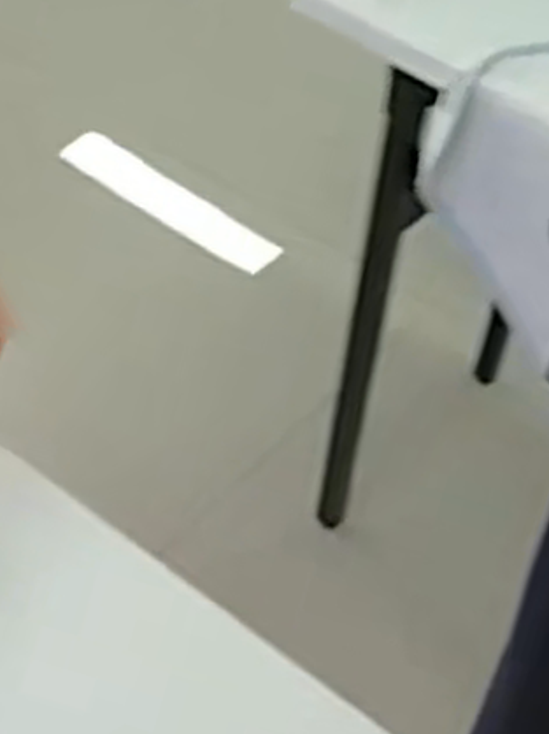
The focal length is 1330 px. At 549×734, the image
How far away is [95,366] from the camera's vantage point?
2790mm

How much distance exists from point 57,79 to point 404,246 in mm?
1072

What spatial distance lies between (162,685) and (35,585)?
0.390 feet

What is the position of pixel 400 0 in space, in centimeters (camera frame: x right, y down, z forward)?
(11.1, -32.6, 123.3)

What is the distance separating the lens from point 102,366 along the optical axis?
279.0 centimetres

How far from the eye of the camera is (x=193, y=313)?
9.243ft

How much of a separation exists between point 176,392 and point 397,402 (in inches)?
42.66

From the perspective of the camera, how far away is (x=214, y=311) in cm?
282.9

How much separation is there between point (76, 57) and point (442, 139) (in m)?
1.55

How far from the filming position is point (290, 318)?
9.332ft

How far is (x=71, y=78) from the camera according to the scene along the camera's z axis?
2596 mm

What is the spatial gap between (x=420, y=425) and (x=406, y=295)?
0.18 m

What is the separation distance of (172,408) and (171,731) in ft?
7.03

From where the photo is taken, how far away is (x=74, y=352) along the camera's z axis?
2.78m

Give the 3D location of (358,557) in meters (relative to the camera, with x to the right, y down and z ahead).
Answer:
(0.112, 0.255, 1.782)

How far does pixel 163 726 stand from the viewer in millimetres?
706

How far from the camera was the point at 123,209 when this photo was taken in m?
2.71

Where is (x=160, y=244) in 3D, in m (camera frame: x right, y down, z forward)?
(-0.237, -0.251, 2.759)
